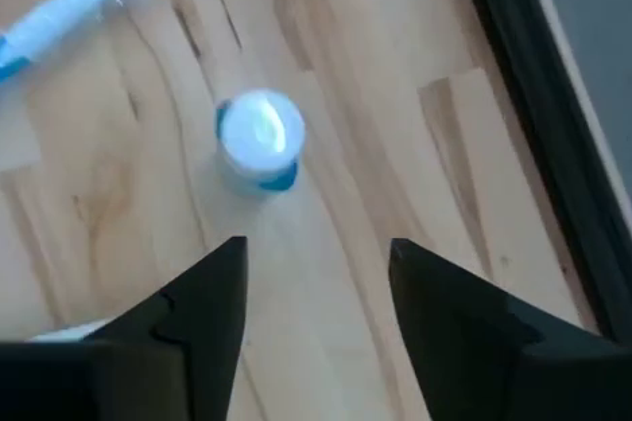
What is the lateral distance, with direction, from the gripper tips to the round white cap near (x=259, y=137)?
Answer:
0.016 meters to the left
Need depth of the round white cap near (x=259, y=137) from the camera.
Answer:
0.116 meters
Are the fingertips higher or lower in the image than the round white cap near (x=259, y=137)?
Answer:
lower
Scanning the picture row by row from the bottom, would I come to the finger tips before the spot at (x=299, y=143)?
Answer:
yes
